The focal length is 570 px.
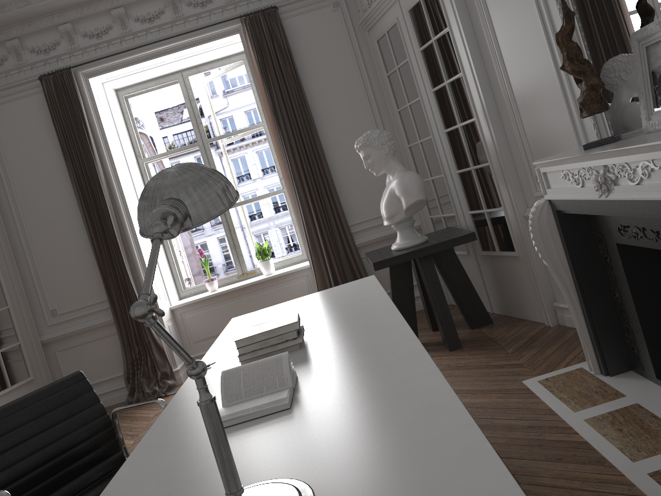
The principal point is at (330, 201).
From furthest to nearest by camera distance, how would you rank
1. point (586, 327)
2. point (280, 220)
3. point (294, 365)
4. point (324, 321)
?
point (280, 220) > point (586, 327) > point (324, 321) > point (294, 365)

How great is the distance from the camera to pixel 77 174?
531 centimetres

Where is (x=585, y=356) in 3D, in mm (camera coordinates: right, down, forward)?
(1338, 811, 2997)

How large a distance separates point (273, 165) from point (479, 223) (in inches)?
198

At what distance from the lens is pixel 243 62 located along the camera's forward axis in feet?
20.4

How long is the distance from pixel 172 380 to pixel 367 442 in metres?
4.39

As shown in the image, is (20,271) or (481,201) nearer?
(481,201)

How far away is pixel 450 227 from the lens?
4.71m

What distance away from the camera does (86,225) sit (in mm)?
5271

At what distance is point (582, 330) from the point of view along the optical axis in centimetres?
293

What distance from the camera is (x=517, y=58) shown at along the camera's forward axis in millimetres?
3524

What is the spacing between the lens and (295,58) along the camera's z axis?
5.40m

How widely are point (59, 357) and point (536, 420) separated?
4.46 m

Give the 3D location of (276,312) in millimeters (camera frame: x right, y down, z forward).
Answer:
(-301, 618, 3191)

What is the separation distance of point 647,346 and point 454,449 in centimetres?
198

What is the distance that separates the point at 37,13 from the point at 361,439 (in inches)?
207

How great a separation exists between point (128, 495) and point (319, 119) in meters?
4.35

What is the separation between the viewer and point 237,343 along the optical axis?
2.21 m

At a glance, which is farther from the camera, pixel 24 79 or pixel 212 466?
pixel 24 79

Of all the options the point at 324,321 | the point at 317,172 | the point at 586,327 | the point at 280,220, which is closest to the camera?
the point at 324,321

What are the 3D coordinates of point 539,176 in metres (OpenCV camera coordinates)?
(1.07, -0.13, 2.93)

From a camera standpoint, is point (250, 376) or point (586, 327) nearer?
point (250, 376)

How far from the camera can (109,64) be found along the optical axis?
5.35 m
